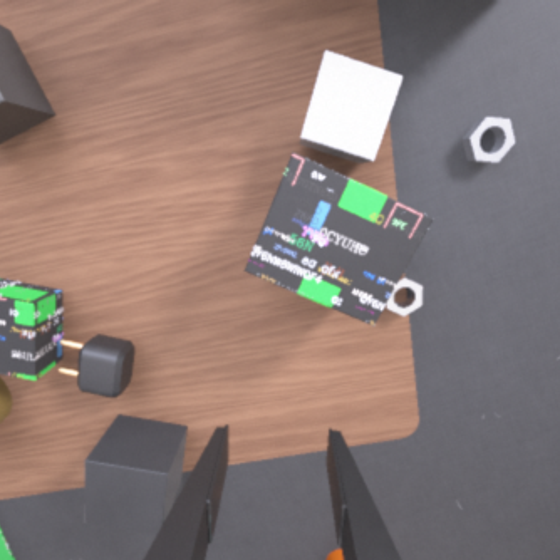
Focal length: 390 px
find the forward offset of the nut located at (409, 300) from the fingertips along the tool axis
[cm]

9.2 centimeters

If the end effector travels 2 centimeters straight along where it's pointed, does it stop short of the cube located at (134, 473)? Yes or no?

yes

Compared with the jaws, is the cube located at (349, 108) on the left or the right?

right

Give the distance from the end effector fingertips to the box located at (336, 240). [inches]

3.3 inches

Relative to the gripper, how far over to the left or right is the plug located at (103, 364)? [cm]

left: 10.1 centimeters

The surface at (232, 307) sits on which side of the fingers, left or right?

left

